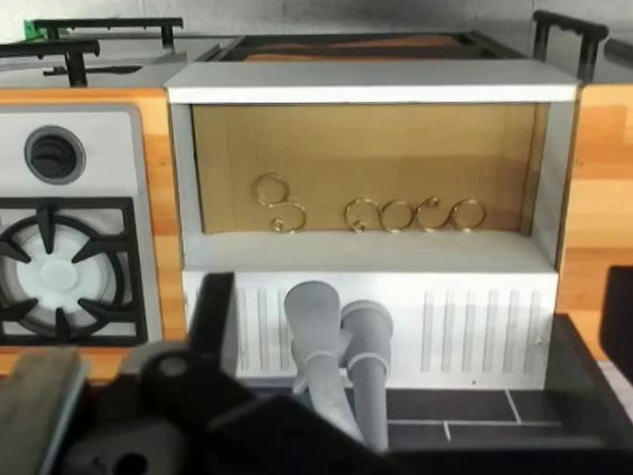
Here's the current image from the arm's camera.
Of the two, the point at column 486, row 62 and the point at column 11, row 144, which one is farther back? the point at column 486, row 62
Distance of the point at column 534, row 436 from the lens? 55.1 centimeters
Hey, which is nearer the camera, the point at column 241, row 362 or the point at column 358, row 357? the point at column 358, row 357
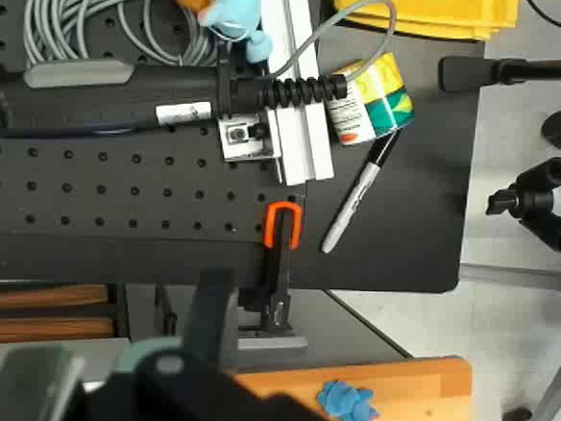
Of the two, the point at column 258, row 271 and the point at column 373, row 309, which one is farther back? the point at column 373, row 309
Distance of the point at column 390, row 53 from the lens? 59.5 centimeters
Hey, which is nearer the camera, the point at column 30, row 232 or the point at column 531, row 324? the point at column 30, row 232
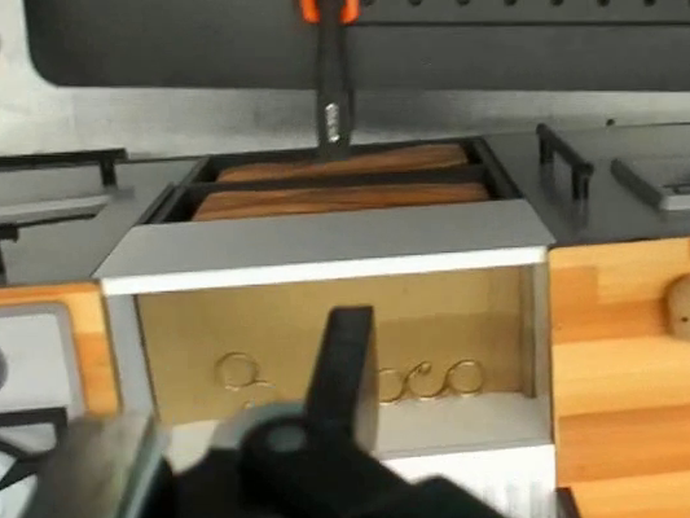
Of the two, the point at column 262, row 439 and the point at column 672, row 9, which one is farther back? the point at column 672, row 9
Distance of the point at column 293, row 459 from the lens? 11.2 centimeters
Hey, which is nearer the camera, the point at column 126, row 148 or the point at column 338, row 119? the point at column 338, row 119
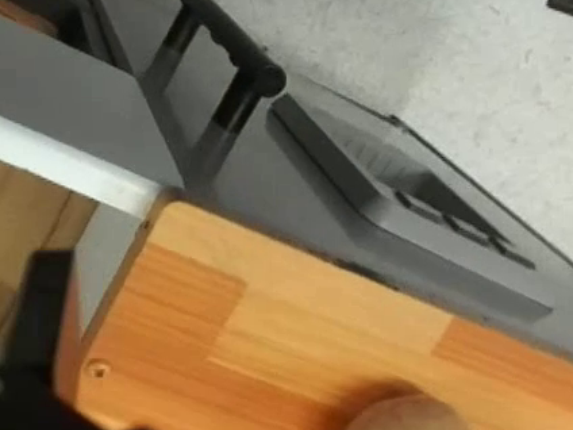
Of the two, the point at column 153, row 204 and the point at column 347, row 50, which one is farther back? the point at column 347, row 50
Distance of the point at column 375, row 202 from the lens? 39.7 centimeters
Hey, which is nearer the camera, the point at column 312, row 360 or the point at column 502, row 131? the point at column 312, row 360
